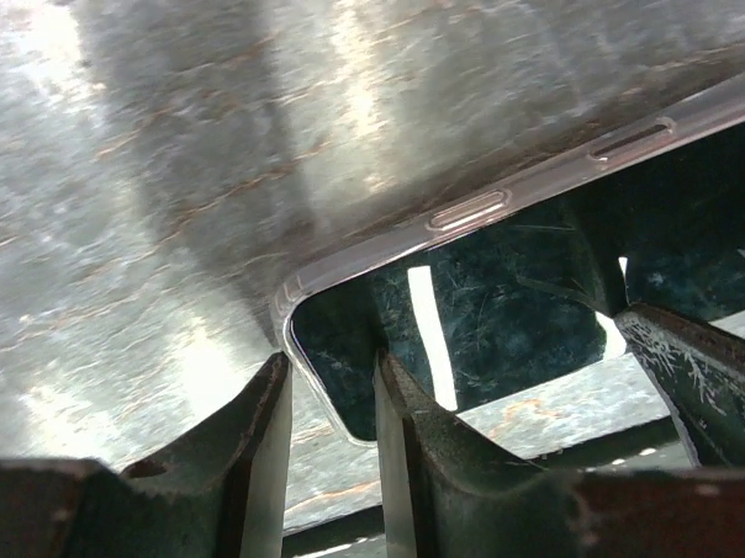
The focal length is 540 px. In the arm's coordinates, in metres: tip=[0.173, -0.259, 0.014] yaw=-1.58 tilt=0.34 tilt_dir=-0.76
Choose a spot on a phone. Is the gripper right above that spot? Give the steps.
Phone: at (665, 218)
Spot straight below the gripper: (335, 363)
Offset right in the picture ~ 0.086 m
Offset up in the picture ~ 0.039 m
Picture right, in the arm's axes = (cos(yaw), sin(yaw)) = (cos(-1.58), sin(-1.58)) = (-0.009, -1.000)
Picture up, in the arm's axes = (-sin(yaw), cos(yaw)) = (1.000, -0.009)
Move = offset right * picture right + offset up * picture up = 0.086 * (-0.009, -1.000) + 0.039 * (1.000, -0.009) = (0.038, -0.086) m
Goal = tip + move = (0.173, -0.259) + (0.038, -0.086) = (0.211, -0.345) m
Length of the move = sqrt(0.038**2 + (-0.086)**2) = 0.094 m
Lined up (within 0.02 m)? 0.094 >= 0.02, so no
